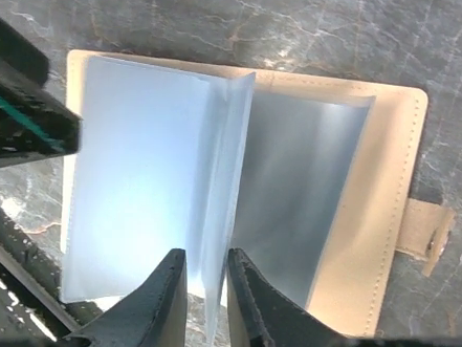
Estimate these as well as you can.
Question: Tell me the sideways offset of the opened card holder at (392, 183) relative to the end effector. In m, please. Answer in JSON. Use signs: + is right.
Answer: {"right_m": 0.071}

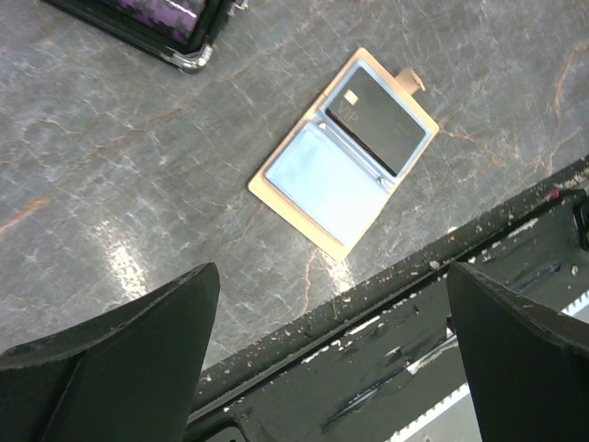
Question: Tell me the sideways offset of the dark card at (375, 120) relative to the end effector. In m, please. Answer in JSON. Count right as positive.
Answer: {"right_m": 0.036}

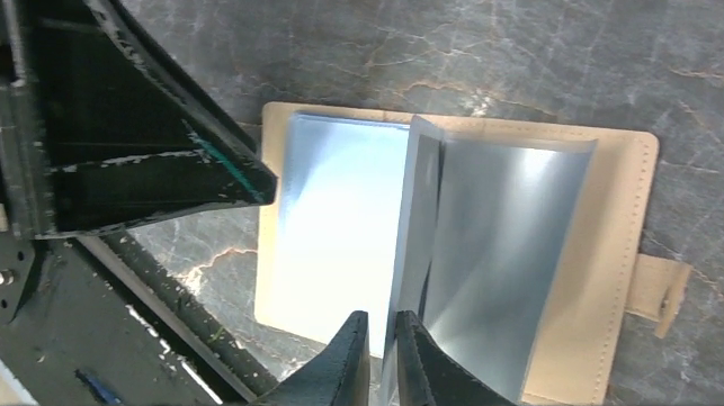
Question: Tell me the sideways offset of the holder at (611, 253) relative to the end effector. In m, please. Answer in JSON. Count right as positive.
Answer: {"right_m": 0.081}

